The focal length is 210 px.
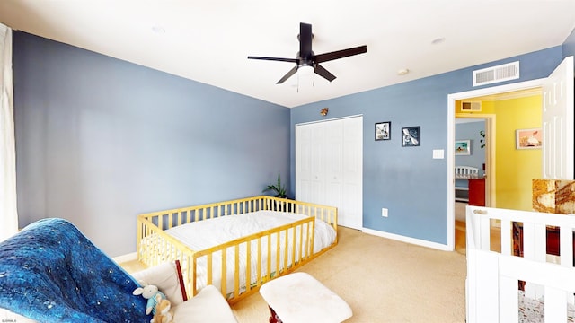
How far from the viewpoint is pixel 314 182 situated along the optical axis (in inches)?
171

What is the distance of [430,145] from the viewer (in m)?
2.99

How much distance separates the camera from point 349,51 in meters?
1.71

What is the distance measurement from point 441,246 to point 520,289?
157 centimetres

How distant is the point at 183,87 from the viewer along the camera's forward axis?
300 centimetres

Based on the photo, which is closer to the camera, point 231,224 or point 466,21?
point 466,21

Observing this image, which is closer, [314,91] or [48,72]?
[48,72]

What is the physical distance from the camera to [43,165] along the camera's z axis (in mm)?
2070

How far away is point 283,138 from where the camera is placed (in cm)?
453

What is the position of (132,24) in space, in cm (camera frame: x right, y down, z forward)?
(-133, -118, 183)

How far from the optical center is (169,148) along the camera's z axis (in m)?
2.87

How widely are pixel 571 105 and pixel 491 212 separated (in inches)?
38.9

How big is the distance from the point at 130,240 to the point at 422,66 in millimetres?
4153

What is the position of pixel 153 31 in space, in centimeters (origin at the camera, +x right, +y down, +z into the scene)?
(-121, -117, 193)

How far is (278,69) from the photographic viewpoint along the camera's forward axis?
2.71 meters

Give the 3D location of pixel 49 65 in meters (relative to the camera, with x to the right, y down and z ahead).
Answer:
(-2.34, -0.94, 2.10)

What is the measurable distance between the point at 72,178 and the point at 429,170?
14.1ft

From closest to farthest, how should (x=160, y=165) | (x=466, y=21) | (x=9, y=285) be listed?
(x=9, y=285) < (x=466, y=21) < (x=160, y=165)

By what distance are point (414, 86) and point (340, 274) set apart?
2.77 meters

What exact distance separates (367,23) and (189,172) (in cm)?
278

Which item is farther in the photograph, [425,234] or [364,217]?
[364,217]

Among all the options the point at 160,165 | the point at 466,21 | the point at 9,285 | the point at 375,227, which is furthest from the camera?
the point at 375,227

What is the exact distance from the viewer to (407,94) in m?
3.19
